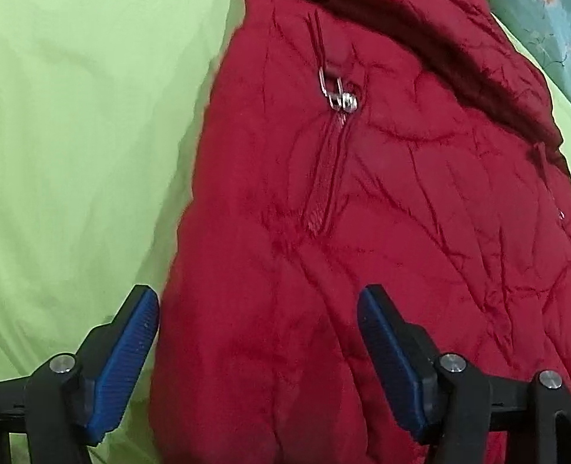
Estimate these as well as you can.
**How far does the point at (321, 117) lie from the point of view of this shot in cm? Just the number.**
20.2

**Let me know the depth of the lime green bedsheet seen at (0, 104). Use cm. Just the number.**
13.5

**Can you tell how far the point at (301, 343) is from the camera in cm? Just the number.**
12.4

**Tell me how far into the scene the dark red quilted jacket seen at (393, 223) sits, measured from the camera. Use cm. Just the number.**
19.6

